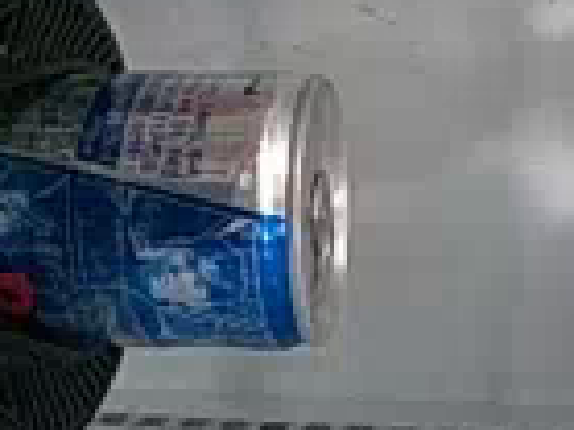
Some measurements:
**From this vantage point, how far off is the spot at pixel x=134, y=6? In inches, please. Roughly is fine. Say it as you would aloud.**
Twelve inches

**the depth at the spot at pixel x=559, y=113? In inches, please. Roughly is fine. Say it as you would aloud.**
Twelve inches

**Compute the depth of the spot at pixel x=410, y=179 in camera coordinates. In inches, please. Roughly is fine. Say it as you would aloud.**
Twelve inches

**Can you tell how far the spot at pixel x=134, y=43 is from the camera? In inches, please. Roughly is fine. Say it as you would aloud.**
Thirteen inches

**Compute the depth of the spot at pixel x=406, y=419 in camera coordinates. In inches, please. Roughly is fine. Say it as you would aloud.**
Twelve inches

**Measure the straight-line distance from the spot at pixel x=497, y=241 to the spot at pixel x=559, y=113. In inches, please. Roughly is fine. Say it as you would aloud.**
Two inches

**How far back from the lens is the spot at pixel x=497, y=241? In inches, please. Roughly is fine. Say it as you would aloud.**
Twelve inches

